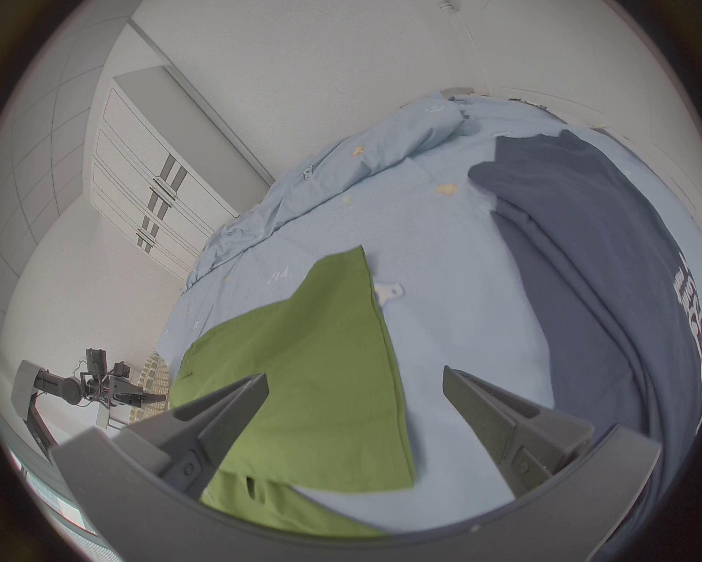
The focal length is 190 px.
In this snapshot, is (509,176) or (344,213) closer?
(509,176)

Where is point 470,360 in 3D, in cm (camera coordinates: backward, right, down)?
(-12.3, 9.2, 6.0)

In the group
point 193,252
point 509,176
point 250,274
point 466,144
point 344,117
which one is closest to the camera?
point 509,176

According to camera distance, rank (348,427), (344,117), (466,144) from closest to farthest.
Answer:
(348,427) < (466,144) < (344,117)

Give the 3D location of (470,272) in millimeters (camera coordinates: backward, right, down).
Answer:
(-162, 115, -9)

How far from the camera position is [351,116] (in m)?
1.021

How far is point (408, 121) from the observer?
1.192ft

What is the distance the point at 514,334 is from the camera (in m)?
0.114

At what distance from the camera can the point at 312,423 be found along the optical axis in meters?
0.136

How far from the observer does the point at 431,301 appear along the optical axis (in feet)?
0.554

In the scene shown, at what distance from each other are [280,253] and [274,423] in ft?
1.119

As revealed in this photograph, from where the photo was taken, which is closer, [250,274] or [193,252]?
[250,274]

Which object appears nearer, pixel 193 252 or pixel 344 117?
pixel 344 117

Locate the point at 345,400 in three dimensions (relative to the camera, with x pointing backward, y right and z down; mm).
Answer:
(-142, -4, 99)

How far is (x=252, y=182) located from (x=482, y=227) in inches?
63.34

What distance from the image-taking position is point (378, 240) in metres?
0.259

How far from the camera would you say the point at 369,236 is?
27.7 cm

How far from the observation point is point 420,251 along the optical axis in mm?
209

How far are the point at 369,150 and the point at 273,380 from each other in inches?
19.11

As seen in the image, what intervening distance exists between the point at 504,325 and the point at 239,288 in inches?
19.91

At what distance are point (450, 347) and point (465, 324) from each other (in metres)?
0.023

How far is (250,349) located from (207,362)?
0.187 meters

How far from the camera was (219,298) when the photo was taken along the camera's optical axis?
0.479 metres
